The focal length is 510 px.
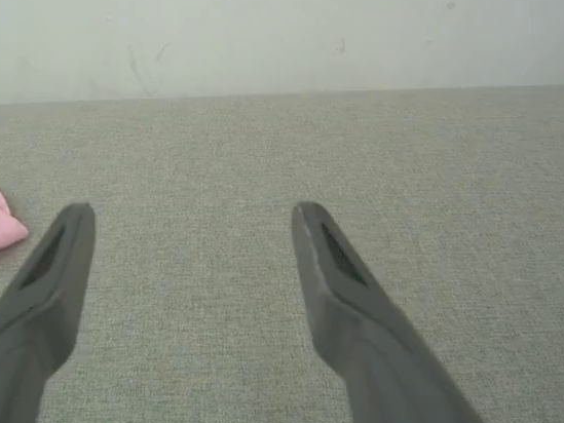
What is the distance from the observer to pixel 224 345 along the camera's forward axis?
26.0cm

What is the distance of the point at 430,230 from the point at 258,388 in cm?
14.7

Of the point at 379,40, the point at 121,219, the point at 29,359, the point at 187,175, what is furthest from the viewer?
the point at 379,40

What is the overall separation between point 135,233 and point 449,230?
0.633ft

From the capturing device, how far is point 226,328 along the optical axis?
26.7 cm

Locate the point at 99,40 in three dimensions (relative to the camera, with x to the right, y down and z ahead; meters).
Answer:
(-0.225, -0.209, 0.582)

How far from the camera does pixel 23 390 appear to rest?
0.222 feet

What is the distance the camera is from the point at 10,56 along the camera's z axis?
581 mm

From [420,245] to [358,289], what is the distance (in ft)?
0.791

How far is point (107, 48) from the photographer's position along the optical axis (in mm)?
591

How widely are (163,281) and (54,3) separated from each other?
1.420 feet

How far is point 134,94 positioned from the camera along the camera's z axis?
0.636m

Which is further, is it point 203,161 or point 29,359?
point 203,161

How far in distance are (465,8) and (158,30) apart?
0.372 m

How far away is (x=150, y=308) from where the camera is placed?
0.898 ft

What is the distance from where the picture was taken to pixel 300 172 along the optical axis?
0.370 m

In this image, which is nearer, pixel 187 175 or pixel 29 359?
pixel 29 359

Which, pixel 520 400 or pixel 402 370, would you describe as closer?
pixel 402 370

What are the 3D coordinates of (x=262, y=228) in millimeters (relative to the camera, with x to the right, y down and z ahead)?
(-13, 10, 322)

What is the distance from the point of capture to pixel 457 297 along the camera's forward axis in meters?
0.291

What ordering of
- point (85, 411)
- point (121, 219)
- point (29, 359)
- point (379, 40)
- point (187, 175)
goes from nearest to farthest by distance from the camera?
point (29, 359) → point (85, 411) → point (121, 219) → point (187, 175) → point (379, 40)

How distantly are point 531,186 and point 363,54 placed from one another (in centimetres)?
33.0

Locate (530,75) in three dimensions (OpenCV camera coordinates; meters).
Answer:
(0.320, -0.178, 0.687)
